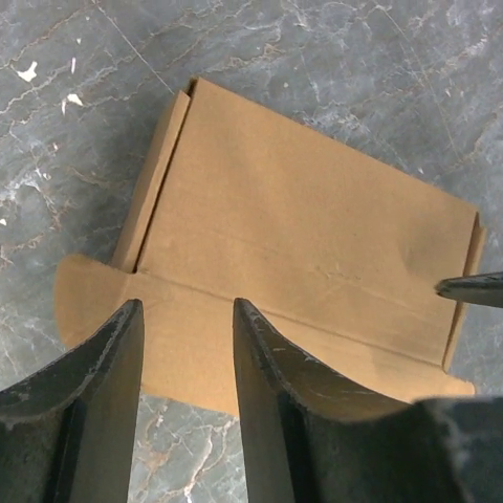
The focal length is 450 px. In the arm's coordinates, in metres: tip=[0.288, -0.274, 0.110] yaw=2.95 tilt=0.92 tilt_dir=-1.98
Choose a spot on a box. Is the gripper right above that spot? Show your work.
Box: pixel (276, 220)
Where the gripper would land: (158, 297)
Gap right in the picture ~ 0.056 m
Gap up in the picture ~ 0.033 m
Picture right, in the arm's axes = (cos(yaw), sin(yaw)) = (cos(2.95), sin(2.95)) = (-0.982, 0.190)
Picture up, in the arm's axes = (-sin(yaw), cos(yaw)) = (-0.190, -0.982)
Move = gap right * picture right + gap up * picture up = 0.056 * (-0.982, 0.190) + 0.033 * (-0.190, -0.982) = (-0.061, -0.022) m
Goal = tip + move = (0.288, -0.274) + (-0.061, -0.022) = (0.227, -0.296) m
Length of the move = sqrt((-0.061)**2 + (-0.022)**2) = 0.065 m
Lined up (within 0.02 m)? 0.065 >= 0.02, so no
